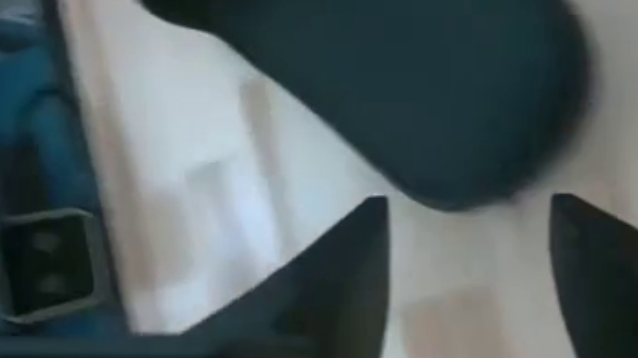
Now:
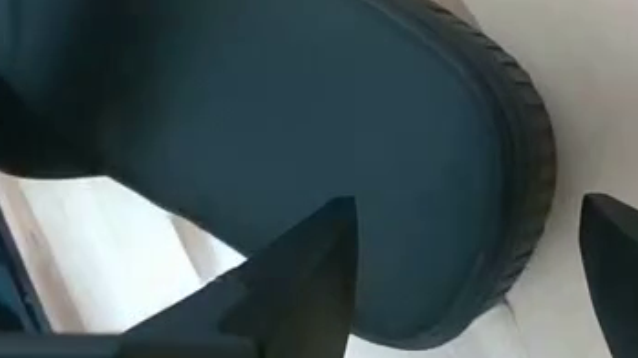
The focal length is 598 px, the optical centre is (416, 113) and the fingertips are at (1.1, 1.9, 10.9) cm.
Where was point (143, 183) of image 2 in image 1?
[243, 46]
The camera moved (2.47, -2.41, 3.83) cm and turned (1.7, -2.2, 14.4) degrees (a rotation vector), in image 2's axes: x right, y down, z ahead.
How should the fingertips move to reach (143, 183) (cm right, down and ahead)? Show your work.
In image 1: (243, 46)
Lens distortion: small
Without the rotation = (243, 46) rotated by (-1.7, 2.2, -14.4) degrees = (259, 106)
Disparity in x = 259 - 143 = 116 px
Pixels from centre = 259 - 416 = -157 px
Depth = (focal length * move right - pixels from centre * move ahead) / disparity = (598 * 2.47 - (-157) * 3.83) / 116 = (1477.06 - (-601.31)) / 116 = 2078.37 / 116 = 17.9 cm
Right of the camera = (x - centre x) * depth / focal length = (143 - 416) * 17.9 / 598 = -8.2 cm
Down from the camera = (y - centre y) * depth / focal length = (183 - 113) * 17.9 / 598 = 2.1 cm
From the fingertips = (right, down, depth) - fingertips = (-8.2, 2.1, 17.9) - (1.1, 1.9, 10.9) = (-9.3, 0.2, 7.0) cm
Between the fingers? no
